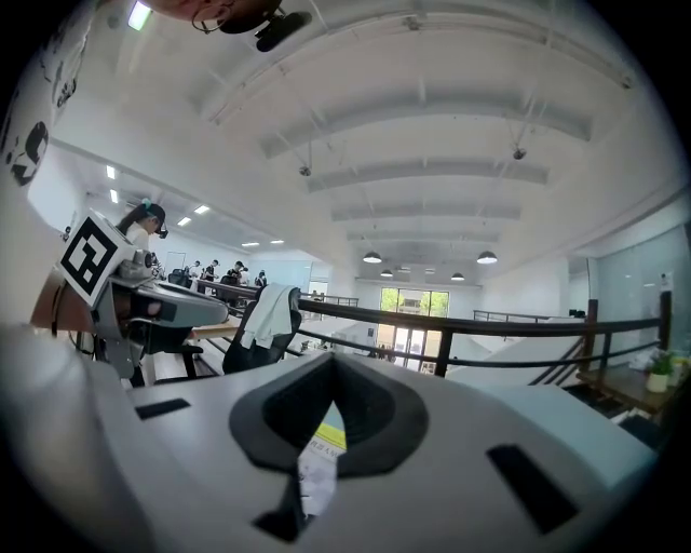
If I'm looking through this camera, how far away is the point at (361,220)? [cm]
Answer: 485.2 cm
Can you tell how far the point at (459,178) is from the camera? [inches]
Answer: 105.7 in
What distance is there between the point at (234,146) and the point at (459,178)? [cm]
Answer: 435.5 cm
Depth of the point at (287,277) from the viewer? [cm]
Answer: 558.8 cm
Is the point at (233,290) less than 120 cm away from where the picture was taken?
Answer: no
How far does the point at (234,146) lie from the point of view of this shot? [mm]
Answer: 2066 mm
